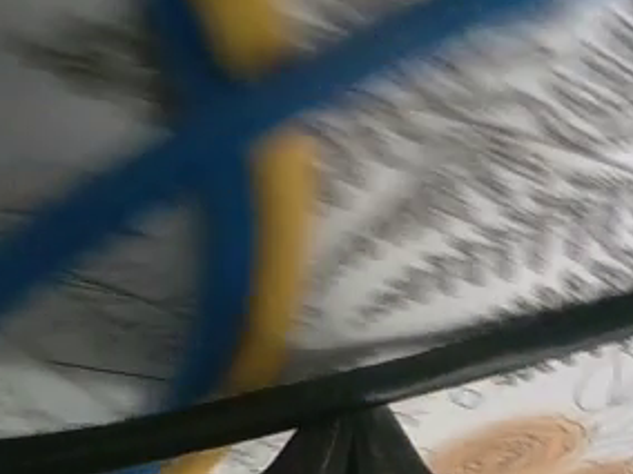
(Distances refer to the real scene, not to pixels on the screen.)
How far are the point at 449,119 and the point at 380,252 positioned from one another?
23mm

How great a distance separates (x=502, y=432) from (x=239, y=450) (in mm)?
52

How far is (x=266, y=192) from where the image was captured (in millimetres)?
93

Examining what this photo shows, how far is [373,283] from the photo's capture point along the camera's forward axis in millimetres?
114

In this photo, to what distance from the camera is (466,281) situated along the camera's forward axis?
4.62 inches

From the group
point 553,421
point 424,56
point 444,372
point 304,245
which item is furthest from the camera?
point 553,421

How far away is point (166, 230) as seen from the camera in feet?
0.320

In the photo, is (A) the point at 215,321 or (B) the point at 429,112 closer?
(B) the point at 429,112

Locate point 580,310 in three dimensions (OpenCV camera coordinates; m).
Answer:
(0.040, 0.011, 0.130)

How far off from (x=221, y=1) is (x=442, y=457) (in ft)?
0.381

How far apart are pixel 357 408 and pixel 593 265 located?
0.130 feet

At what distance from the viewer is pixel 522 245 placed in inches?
4.45

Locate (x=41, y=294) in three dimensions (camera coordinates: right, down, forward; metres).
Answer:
(-0.032, 0.007, 0.103)

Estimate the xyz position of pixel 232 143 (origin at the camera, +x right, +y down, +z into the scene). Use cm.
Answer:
(-0.8, -0.9, 8.6)

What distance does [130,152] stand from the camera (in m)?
0.087

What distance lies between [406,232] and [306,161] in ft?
0.064

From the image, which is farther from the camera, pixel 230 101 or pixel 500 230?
pixel 500 230

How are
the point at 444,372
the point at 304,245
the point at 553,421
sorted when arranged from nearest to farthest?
the point at 304,245 → the point at 444,372 → the point at 553,421

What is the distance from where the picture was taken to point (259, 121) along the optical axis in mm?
84

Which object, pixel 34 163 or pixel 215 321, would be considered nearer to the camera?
pixel 34 163

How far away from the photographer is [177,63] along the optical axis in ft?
0.256

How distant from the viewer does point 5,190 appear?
0.288 feet
